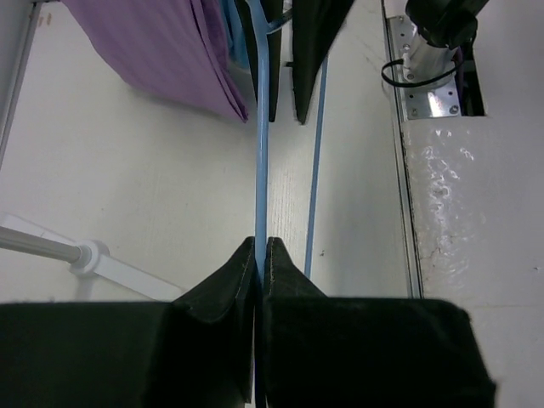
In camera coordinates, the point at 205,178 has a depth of 0.544 m.
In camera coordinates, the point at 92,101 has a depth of 0.615 m.
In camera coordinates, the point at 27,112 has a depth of 0.626 m.
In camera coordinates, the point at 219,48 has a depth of 0.410 m.
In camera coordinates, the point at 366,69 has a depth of 0.559 m.
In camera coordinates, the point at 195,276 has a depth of 0.502 m.
